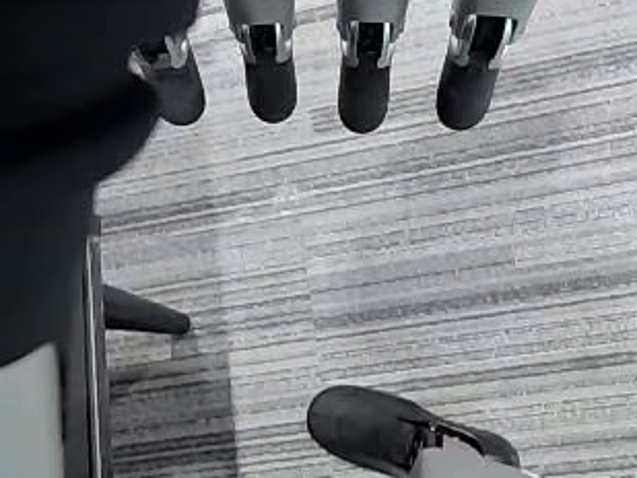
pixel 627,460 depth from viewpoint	52.3 centimeters
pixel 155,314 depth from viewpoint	56.3 centimeters
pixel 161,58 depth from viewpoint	14.2 centimeters
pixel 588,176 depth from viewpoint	58.8 centimeters
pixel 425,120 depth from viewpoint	63.0 centimeters
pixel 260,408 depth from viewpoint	58.8 centimeters
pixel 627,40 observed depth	61.3 centimeters
